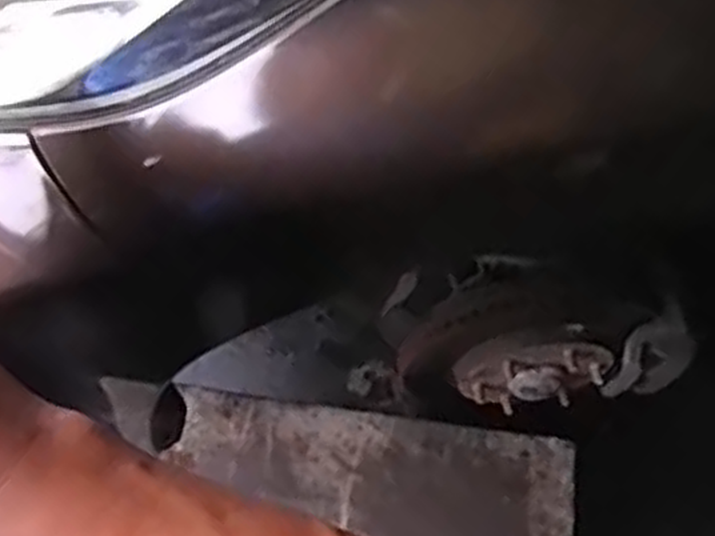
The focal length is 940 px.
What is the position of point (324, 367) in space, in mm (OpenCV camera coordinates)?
(-57, 166, 1577)

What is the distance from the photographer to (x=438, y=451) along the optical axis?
46.22 inches

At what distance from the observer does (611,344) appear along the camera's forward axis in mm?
1107

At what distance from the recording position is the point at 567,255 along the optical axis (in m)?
1.007

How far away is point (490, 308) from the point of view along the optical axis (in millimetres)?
1033

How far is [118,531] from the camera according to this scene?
32.2 cm

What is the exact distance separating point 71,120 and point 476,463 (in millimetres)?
780

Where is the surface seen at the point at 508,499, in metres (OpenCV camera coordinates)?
(0.177, 0.275, 1.143)

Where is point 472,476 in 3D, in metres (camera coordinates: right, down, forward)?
(0.137, 0.252, 1.157)

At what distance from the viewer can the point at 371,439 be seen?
3.870 feet

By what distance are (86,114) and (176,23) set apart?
0.258 ft

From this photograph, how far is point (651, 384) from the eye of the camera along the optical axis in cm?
117.4

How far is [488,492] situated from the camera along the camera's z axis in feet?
3.763

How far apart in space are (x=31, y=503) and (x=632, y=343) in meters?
0.874

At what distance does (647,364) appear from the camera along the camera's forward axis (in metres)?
1.118
